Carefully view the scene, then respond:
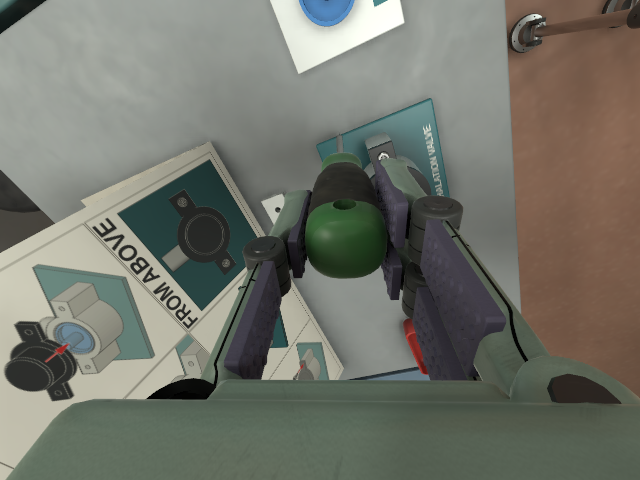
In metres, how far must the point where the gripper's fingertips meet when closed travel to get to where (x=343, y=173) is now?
0.024

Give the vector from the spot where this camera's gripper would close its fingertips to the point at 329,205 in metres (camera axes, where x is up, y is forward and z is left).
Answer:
(0.004, -0.023, 0.008)

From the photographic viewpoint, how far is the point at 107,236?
0.750ft

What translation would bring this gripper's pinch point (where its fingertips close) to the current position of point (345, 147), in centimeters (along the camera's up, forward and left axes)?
(8.8, 16.3, -1.5)

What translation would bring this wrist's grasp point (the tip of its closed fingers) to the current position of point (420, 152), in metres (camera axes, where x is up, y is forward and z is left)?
(0.082, 0.163, -0.093)

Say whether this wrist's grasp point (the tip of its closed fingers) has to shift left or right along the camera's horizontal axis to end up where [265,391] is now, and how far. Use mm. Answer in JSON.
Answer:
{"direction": "left", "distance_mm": 20}

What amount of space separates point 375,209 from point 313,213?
0.024m

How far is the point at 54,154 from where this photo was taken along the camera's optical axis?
1.045 ft

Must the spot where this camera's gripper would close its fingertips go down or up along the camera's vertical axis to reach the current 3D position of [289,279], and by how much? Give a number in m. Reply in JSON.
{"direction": "down", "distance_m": 0.024}

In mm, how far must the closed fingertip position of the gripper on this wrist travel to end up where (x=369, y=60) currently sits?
203

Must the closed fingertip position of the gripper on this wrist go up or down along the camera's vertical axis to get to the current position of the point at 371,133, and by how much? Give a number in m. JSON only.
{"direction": "up", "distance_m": 0.099}

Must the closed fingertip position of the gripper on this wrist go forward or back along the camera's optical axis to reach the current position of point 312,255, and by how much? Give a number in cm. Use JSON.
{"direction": "back", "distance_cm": 2.2}

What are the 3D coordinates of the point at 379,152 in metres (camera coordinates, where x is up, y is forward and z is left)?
(0.079, 0.254, -0.054)

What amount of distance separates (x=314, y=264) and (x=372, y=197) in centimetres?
3.7

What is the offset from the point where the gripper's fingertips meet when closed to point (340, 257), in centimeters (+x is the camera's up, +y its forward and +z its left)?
(-1.5, -2.7, 0.4)

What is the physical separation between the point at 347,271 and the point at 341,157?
89 mm

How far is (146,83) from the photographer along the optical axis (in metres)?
0.275

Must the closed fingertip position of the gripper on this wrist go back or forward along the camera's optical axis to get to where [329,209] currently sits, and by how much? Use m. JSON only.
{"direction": "back", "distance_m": 0.026}

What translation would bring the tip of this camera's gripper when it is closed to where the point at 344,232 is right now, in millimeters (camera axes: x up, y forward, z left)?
(-6, -32, 3)

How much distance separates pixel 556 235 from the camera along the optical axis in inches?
48.81
